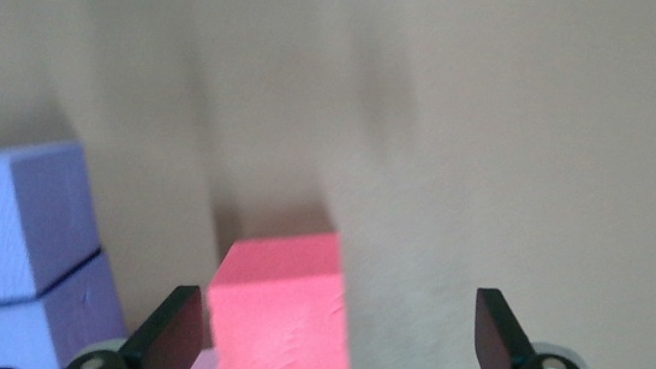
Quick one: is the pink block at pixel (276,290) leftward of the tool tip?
yes
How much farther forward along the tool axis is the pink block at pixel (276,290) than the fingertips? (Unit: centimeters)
approximately 2.8 centimeters
